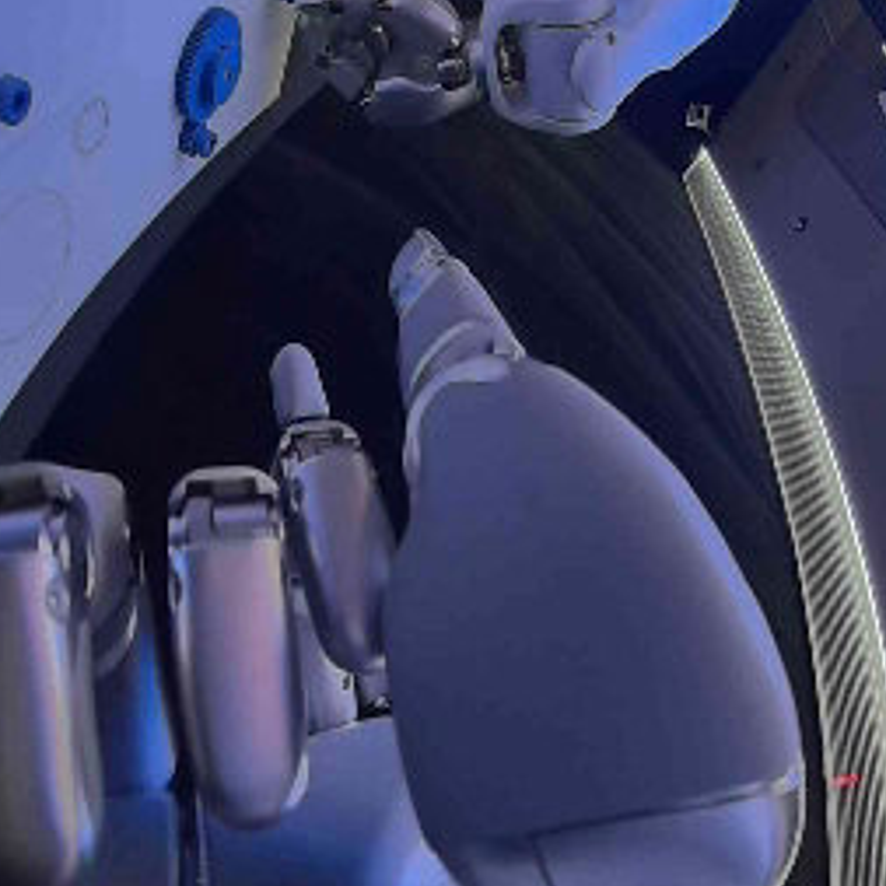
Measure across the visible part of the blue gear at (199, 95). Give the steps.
Physical span ~ 7.4 cm
Edge pixels: (183, 147), (228, 11)
Apparent span = sqrt((228 - 183)**2 + (147 - 11)**2) = 143 px
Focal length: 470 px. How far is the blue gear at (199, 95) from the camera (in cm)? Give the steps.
Distance from the camera = focal length * physical span / apparent span = 470 * 7.4 / 143 = 24.3 cm
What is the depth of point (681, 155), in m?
2.83
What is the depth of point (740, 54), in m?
2.29
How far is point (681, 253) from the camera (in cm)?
193.5
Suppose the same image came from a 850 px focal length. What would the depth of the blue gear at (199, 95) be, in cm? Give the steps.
Distance from the camera = focal length * physical span / apparent span = 850 * 7.4 / 143 = 44.0 cm
